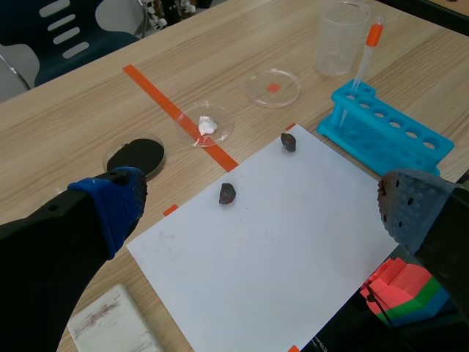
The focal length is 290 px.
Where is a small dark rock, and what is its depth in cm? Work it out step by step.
Position in the image: (227, 192)
Opposite edges: (227, 183), (227, 204)
Span in the image = 204 - 183 = 21 px
Actual span ≈ 2.6 cm
Distance from the camera = focal length × actual span / span in the image = 290 × 2.6 / 21 = 35.9 cm
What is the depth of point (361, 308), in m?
0.30
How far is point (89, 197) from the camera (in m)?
0.09
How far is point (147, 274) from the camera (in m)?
0.32
